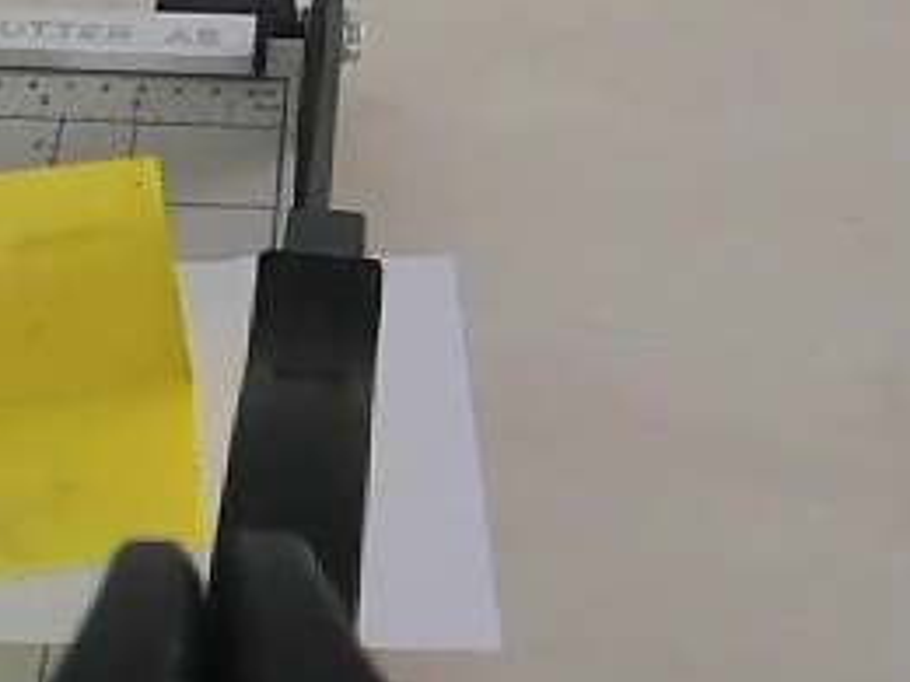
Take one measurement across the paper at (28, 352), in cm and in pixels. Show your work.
Physical span ≈ 8.3 cm
Edges: (5, 172), (56, 571)
Span in pixels = √((56 − 5)² + (571 − 172)²) = 402 px
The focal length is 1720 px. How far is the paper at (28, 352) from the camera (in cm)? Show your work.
Depth = focal length × physical span / span in pixels = 1720 × 8.3 / 402 = 35.5 cm
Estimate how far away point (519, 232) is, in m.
0.479
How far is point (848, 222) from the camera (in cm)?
47.7
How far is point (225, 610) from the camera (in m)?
0.104
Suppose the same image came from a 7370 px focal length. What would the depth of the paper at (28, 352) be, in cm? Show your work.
Depth = focal length × physical span / span in pixels = 7370 × 8.3 / 402 = 152.2 cm
